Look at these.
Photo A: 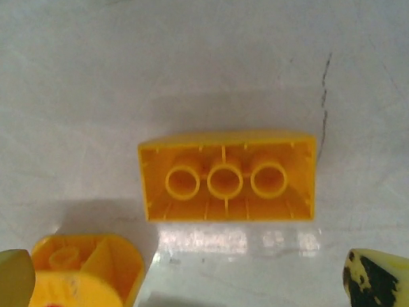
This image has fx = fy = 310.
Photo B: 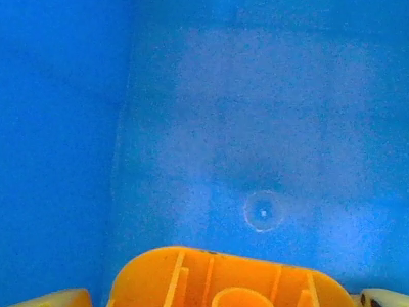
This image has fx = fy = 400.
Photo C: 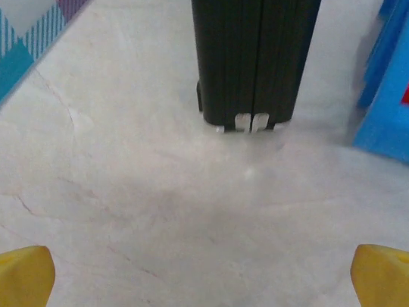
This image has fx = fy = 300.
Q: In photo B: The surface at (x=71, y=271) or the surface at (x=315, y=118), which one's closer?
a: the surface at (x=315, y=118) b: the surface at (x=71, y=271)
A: b
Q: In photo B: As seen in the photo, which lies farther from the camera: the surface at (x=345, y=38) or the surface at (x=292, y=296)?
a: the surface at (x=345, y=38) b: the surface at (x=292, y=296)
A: a
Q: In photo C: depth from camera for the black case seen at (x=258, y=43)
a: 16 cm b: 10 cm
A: a
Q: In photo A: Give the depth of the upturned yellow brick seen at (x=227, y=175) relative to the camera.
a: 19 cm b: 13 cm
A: b
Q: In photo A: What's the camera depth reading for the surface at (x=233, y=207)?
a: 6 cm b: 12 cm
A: b
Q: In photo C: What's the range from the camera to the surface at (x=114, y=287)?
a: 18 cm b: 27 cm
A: a
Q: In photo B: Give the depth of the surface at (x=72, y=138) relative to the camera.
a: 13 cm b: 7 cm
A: a
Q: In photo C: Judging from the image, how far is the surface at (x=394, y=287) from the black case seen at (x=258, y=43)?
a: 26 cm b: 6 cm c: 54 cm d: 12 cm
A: d
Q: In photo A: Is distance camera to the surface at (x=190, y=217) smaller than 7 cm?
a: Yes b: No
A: b
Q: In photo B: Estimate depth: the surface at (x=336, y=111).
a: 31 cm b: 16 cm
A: b
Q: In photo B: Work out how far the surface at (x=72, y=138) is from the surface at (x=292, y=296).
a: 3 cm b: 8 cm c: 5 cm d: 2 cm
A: b
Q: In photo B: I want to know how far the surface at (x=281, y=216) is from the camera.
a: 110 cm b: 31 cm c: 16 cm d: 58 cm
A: c
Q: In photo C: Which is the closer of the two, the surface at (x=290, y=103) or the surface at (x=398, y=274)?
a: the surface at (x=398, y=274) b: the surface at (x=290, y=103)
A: a
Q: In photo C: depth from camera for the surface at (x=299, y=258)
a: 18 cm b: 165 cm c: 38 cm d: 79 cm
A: a
